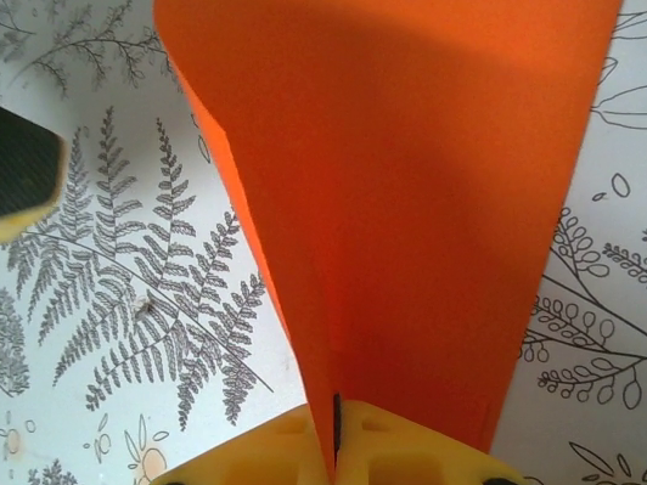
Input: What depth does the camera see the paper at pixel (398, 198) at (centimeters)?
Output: 10.6cm
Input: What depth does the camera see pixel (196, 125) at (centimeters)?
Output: 14.7cm
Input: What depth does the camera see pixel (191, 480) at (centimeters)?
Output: 6.3cm
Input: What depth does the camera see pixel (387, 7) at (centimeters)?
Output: 11.1cm
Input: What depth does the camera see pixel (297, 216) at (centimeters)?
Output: 11.3cm
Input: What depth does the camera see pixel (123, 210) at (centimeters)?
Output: 16.2cm
